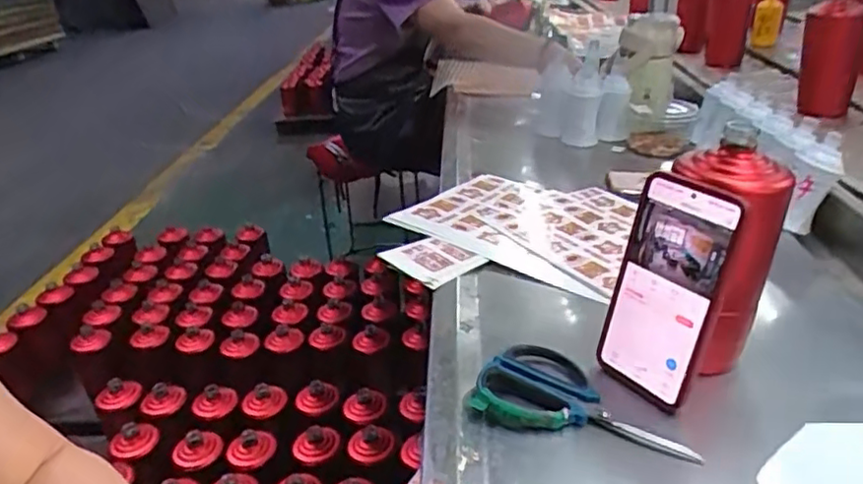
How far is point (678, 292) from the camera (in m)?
0.478
